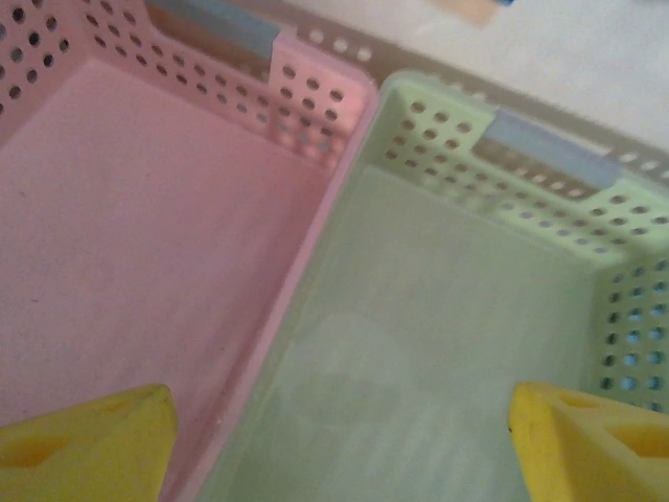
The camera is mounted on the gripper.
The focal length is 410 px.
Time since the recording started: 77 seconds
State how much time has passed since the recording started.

77 seconds have passed since the recording started.

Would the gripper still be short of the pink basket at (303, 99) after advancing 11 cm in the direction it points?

yes

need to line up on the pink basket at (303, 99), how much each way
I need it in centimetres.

2.1 cm left / 4.7 cm up

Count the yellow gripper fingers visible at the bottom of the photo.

There are two yellow gripper fingers.

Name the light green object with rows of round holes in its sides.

A plastic basket

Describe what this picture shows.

A pink plastic basket and a light green one sit side by side, both apparently empty, with yellow gripper fingers at the lower edges of the view.

